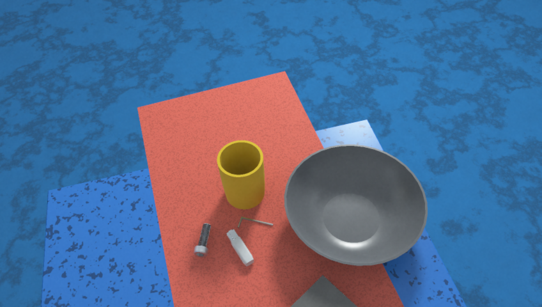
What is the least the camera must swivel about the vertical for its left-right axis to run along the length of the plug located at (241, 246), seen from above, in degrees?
58
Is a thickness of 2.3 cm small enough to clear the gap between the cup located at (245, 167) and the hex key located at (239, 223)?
No
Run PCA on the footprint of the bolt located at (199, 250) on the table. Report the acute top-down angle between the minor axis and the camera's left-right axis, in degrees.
10
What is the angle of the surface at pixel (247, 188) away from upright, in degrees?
1
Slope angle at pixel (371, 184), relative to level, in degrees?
36
